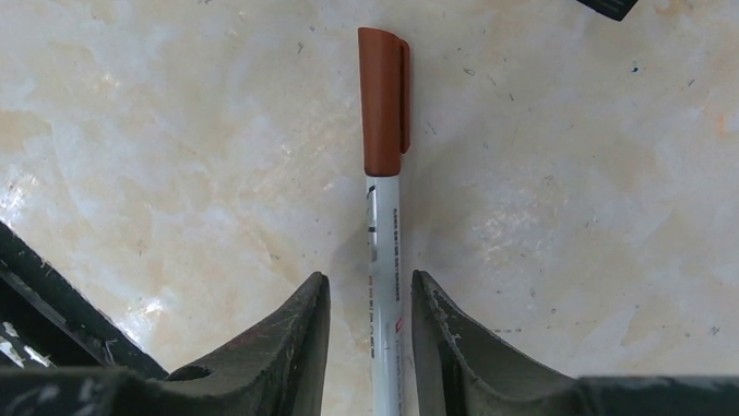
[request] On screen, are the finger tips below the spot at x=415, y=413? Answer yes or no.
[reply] No
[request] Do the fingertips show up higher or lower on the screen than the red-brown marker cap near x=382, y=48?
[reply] Lower
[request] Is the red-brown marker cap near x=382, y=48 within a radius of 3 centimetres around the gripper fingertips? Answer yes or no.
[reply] No
